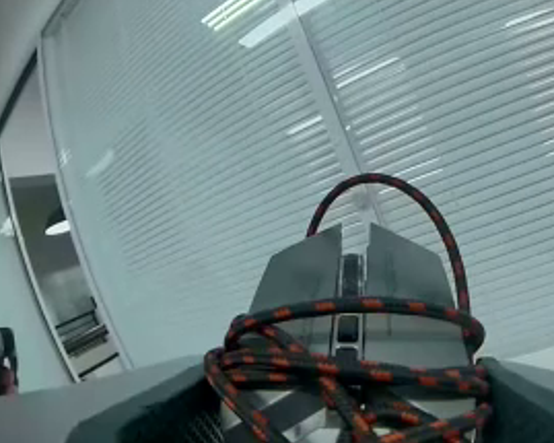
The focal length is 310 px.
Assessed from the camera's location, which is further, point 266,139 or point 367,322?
point 266,139

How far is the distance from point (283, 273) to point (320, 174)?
1.919 ft

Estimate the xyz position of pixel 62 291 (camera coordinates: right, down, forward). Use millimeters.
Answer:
(-3371, 1097, 4566)

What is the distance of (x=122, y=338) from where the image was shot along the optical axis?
124.1cm

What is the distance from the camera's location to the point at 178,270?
970 mm

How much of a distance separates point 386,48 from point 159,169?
2.355ft

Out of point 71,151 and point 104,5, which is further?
point 71,151

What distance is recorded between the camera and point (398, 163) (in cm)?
58.8

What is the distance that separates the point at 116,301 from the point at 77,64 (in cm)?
95.2

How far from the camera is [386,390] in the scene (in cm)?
8.4

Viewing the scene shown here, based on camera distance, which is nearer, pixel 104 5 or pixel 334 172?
pixel 334 172

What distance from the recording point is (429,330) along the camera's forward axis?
0.091 metres

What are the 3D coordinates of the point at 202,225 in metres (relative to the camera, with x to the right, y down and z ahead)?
(-0.208, 0.012, 0.883)

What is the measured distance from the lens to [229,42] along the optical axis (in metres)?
0.744

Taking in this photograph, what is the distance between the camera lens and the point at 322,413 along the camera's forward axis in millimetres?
84

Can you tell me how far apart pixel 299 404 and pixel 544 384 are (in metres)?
0.073

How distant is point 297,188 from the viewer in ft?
2.345
